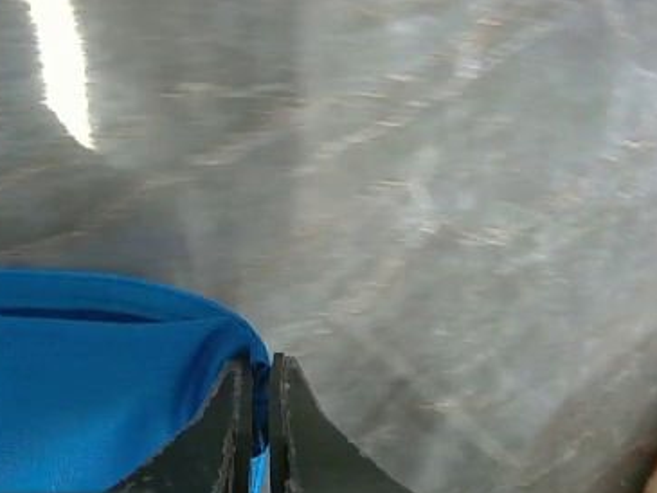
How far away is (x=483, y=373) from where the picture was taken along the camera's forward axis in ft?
0.85

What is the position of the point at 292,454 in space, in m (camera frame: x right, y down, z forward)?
(-0.005, 0.028, 0.093)

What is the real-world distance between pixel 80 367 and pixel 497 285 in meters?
0.14

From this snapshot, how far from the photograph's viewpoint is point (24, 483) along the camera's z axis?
0.16 m

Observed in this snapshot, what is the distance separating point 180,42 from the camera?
141 mm

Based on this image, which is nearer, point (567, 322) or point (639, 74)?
point (639, 74)

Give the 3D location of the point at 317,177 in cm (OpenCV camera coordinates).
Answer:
(-0.3, -1.7, 17.6)

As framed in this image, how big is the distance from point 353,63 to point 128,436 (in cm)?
10.5

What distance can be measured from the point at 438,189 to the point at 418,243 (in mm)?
17

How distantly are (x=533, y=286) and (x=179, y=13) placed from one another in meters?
0.16

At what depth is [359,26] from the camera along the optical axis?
16.4 cm

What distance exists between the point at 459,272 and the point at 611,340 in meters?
0.11

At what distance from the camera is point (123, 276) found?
156 millimetres

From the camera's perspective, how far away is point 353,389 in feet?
0.72

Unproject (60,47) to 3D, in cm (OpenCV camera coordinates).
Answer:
(-5.0, -3.7, 12.8)

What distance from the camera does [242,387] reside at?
0.12 m

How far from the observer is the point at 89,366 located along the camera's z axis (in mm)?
156

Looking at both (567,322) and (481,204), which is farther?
(567,322)

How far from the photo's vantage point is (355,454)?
3.73 inches

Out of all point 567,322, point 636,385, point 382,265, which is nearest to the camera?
point 382,265

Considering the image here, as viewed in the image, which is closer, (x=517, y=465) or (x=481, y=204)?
(x=481, y=204)

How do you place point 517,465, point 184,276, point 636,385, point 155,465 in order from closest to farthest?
point 155,465, point 184,276, point 517,465, point 636,385
